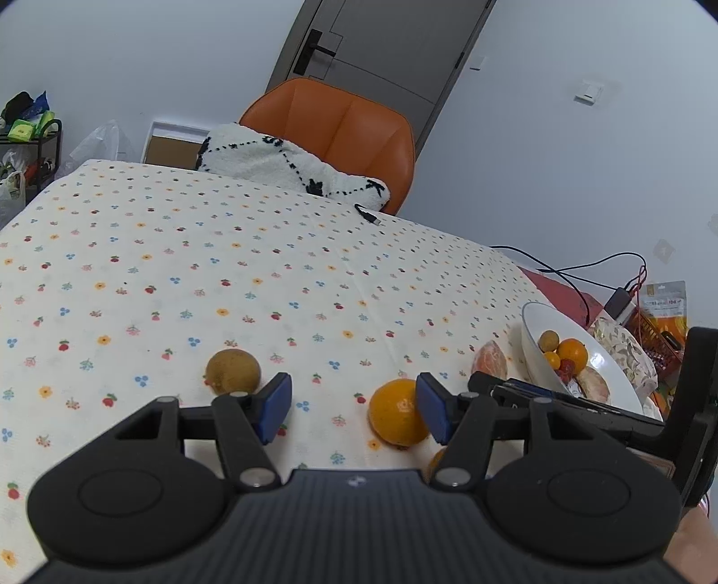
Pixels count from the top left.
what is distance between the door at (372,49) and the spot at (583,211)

around 46.2 in

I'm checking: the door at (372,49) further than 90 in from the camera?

no

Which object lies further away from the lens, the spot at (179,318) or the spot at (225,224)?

the spot at (225,224)

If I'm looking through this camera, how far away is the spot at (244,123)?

around 28.0 in

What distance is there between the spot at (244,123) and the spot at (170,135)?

around 30.3 in

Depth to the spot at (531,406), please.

around 3.6 in

